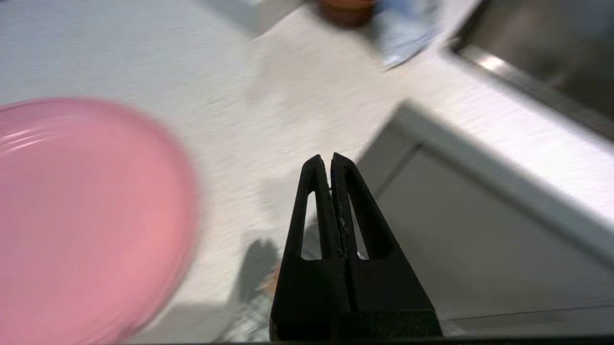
**How far is the spot at pixel (262, 288) from me, looking through this camera?
A: 226 mm
B: 369 mm
C: 602 mm
D: 982 mm**
A

**How far is the spot at pixel (278, 247) from me, looking through this camera?
A: 236 mm
B: 160 mm
C: 109 mm**
A

**How far is the spot at pixel (279, 244) from me, looking through this camera?
A: 53 mm
B: 237 mm
C: 112 mm
D: 498 mm**
B

**In three-dimensional space, how far apart are the spot at pixel (278, 247) and the spot at pixel (262, 288)?
A: 17 mm
B: 32 mm
C: 60 mm**
B

